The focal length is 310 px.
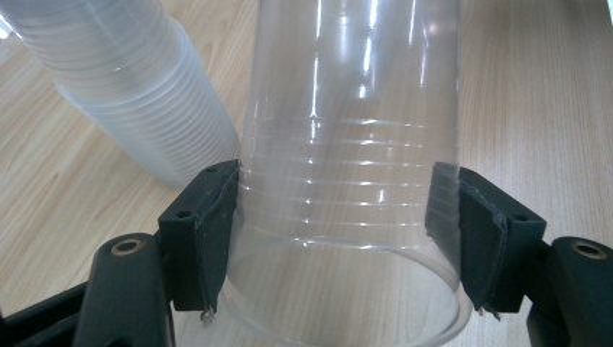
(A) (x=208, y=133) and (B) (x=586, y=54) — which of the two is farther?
(B) (x=586, y=54)

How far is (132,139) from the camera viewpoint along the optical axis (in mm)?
176

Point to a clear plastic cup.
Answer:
(347,145)

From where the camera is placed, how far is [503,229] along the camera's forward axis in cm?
6.6

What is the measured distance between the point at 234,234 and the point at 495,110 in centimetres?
22.4

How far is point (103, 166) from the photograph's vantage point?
0.250m

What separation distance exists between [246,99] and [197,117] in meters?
0.089

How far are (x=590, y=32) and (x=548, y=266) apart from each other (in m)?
0.308

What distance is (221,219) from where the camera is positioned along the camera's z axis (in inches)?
3.36

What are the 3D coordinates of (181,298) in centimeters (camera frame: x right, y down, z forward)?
(-2.9, 2.9, 7.4)

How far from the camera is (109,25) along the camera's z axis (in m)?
0.131

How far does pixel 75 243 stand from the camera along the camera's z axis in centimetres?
22.0

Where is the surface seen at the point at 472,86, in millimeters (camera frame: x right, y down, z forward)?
(132, -70, 248)

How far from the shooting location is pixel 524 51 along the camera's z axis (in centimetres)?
25.9

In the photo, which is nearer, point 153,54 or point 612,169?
point 153,54

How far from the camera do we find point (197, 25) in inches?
12.94

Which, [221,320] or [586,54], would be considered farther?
[586,54]

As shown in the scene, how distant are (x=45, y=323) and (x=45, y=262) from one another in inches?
8.18
